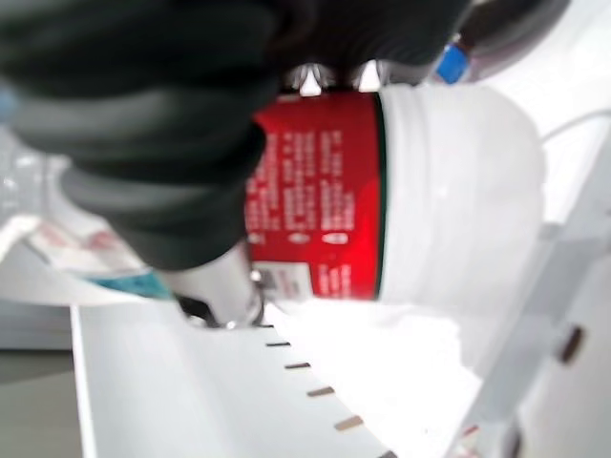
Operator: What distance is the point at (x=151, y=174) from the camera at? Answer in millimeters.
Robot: 52 millimeters.
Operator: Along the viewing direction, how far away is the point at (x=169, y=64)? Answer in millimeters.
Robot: 42 millimeters.
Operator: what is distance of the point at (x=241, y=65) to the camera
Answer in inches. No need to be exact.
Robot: 2 inches.
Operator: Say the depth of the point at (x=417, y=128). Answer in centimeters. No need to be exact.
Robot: 9 centimeters.
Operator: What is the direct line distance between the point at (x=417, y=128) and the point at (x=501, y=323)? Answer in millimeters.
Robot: 149 millimeters.
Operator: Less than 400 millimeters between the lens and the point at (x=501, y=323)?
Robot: Yes.
